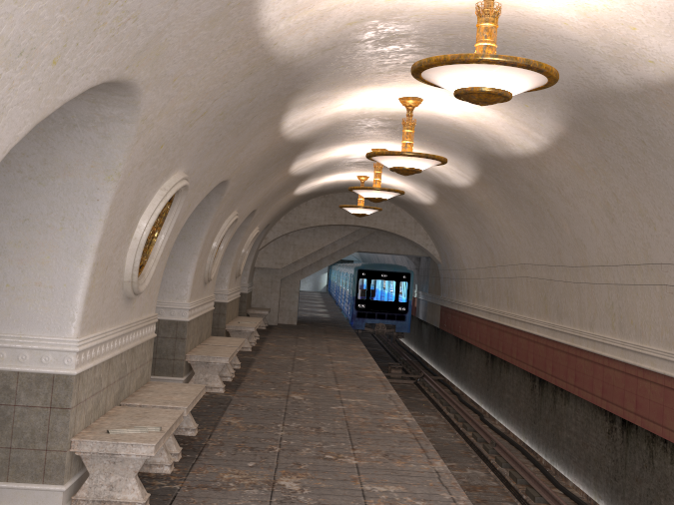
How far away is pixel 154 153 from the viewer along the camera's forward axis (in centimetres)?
672

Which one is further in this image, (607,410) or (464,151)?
(464,151)

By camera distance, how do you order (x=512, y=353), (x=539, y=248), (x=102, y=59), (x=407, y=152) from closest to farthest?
(x=102, y=59)
(x=407, y=152)
(x=539, y=248)
(x=512, y=353)

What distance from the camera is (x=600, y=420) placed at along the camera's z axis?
39.1ft

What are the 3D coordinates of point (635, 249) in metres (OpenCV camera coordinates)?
(3.43, -0.04, 10.06)

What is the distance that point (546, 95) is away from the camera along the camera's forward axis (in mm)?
8880

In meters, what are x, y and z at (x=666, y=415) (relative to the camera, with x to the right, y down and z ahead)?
(3.55, 1.76, 9.54)

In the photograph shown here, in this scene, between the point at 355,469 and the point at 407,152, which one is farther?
the point at 407,152

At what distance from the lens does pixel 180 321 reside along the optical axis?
12.5 metres

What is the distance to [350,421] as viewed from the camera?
11016 millimetres

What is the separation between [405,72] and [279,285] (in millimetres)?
17820

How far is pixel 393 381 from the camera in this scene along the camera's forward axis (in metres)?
24.2

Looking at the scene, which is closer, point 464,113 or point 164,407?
point 164,407

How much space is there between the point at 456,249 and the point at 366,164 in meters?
4.87

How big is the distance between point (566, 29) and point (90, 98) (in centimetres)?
375

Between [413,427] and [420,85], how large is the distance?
4.14 m

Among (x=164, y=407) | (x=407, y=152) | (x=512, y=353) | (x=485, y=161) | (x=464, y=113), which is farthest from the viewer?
(x=512, y=353)

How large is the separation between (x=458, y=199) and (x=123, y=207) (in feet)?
38.3

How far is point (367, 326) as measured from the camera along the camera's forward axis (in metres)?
33.8

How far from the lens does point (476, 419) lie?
59.8 feet

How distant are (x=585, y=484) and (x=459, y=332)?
10.3 m

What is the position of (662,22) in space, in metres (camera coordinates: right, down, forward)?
(2.28, -1.61, 6.05)

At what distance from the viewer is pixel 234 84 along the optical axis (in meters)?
7.08
